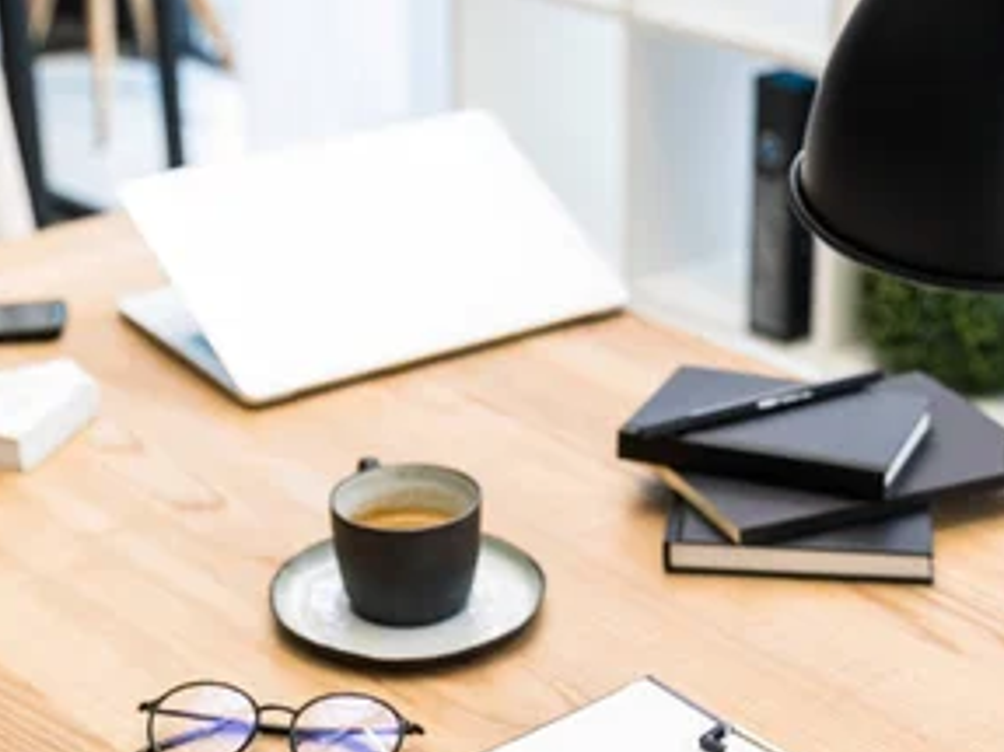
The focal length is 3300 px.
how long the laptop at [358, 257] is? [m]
0.28

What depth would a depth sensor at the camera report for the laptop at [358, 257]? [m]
2.00

